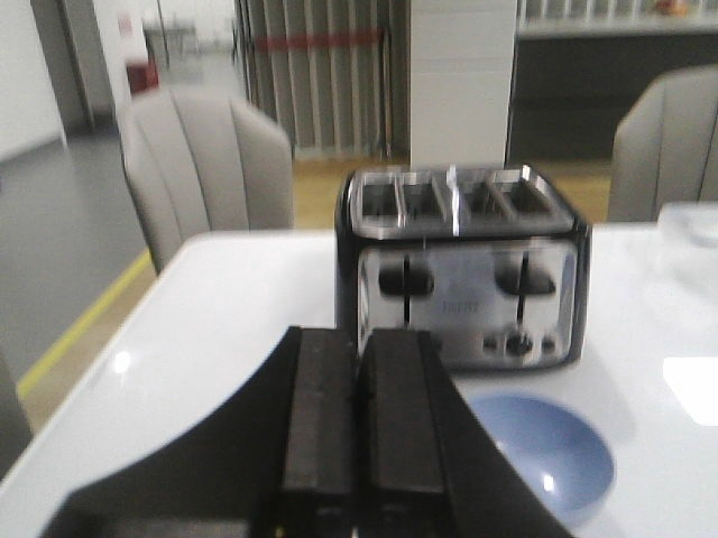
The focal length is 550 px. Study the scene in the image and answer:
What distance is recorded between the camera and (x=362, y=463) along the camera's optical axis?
77 mm

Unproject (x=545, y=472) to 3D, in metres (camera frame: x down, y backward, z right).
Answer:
(0.196, -0.475, 0.159)

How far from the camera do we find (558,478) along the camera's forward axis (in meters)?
0.468

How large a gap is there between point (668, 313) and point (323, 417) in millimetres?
747

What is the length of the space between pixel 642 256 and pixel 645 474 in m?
0.461

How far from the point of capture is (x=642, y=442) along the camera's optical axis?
514 millimetres

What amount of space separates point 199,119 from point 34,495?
1.285m

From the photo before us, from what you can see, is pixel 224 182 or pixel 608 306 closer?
pixel 608 306

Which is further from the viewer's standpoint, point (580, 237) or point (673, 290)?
point (673, 290)

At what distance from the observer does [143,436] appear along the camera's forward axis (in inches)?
21.20

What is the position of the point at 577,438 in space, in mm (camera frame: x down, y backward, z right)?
(164, -468, 183)

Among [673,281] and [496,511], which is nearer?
[496,511]

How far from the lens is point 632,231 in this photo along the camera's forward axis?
0.942 meters

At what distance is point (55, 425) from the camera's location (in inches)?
21.91

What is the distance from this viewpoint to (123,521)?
0.057 meters

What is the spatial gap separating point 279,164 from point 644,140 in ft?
3.547

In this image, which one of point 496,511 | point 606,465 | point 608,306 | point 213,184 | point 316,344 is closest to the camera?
point 496,511

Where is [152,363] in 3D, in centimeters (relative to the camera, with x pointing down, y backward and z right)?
(13.9, -64.4, -24.2)

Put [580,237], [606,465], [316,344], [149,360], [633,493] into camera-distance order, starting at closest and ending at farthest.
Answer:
[316,344] → [606,465] → [633,493] → [580,237] → [149,360]

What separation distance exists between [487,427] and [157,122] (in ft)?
4.259

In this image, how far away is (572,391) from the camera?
57.6 cm

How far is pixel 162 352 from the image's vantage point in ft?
2.178

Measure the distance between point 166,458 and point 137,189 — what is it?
1.429 metres
